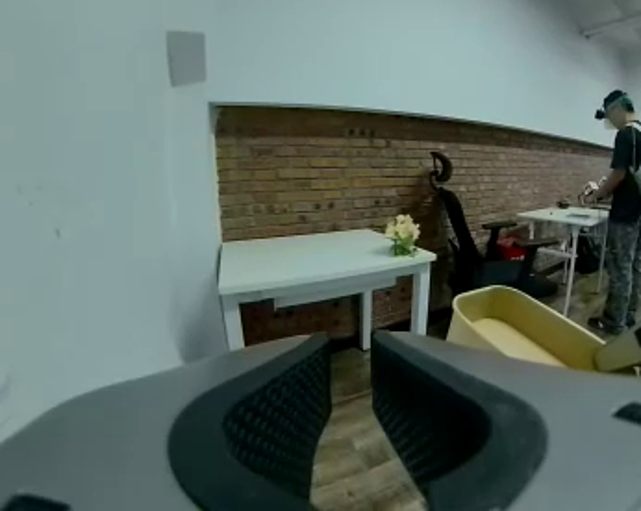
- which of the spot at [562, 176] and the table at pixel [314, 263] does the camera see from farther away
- The spot at [562, 176] is further away.
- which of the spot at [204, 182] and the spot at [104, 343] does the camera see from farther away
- The spot at [204, 182] is further away.
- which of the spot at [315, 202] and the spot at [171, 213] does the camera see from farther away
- The spot at [315, 202] is further away.
